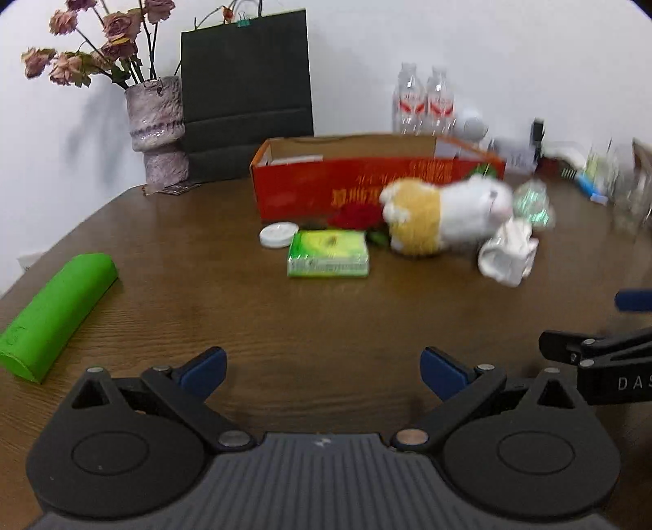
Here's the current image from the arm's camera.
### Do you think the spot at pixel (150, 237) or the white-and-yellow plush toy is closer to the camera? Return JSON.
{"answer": "white-and-yellow plush toy"}

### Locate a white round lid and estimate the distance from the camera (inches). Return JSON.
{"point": [278, 235], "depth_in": 11.9}

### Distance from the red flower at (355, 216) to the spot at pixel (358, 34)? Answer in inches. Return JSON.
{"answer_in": 19.8}

